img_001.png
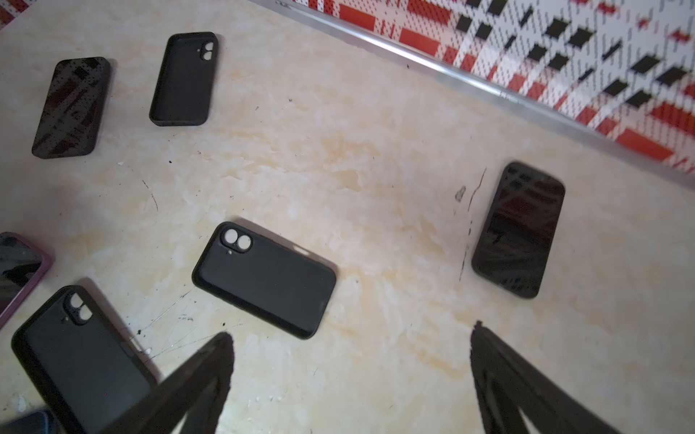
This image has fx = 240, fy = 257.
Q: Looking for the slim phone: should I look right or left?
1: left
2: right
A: 2
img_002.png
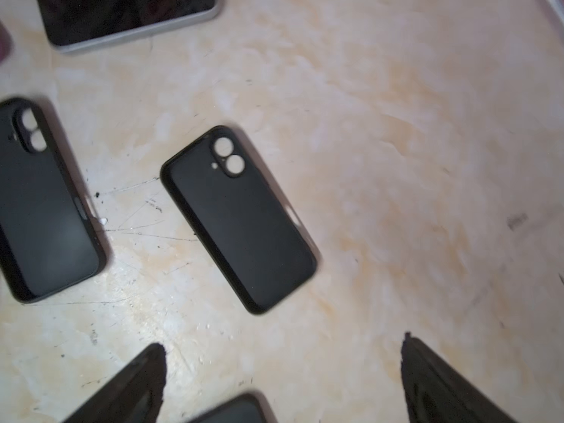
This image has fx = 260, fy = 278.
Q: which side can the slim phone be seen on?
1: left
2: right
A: 1
